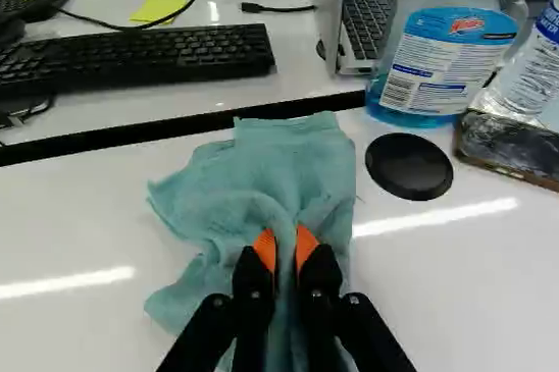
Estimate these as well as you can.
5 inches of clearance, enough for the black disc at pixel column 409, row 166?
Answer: Yes
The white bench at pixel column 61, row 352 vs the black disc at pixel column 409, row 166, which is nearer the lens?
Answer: Measured from the camera, the closer of the white bench at pixel column 61, row 352 and the black disc at pixel column 409, row 166 is the white bench.
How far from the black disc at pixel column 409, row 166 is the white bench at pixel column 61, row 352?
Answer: The real-world distance between the white bench at pixel column 61, row 352 and the black disc at pixel column 409, row 166 is approximately 339 millimetres.
